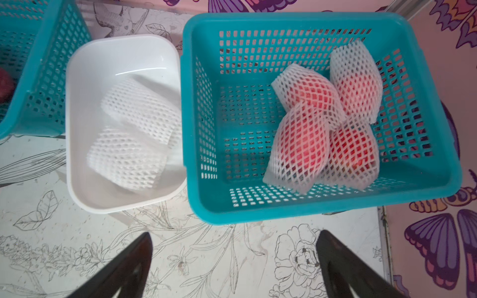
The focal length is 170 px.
* **the white tray @ (116, 59) vertical displacement from end effector boresight, wrist camera:** Up 8 centimetres
* **the white tray @ (116, 59) left-right relation to gripper:** Left
* **fingers to the white tray @ (116, 59) forward along the tool axis:** 26 centimetres
